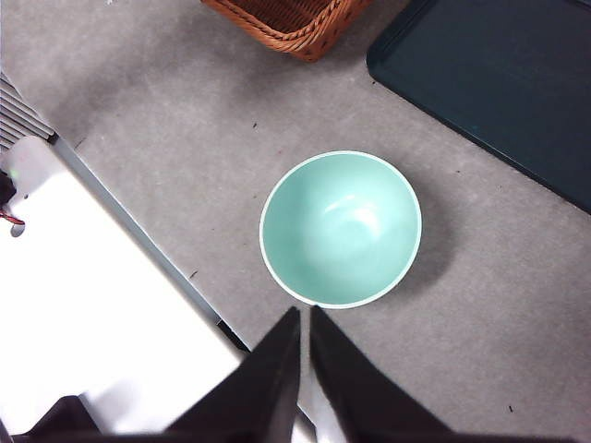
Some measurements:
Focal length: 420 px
(1) the spot at (292, 266) further than 640 mm from cam
[A] No [B] Yes
Solution: [A]
(2) the spot at (562, 44) further than 500 mm from cam
[A] Yes [B] No
Solution: [B]
(3) the spot at (69, 223) further than 300 mm from cam
[A] Yes [B] No
Solution: [A]
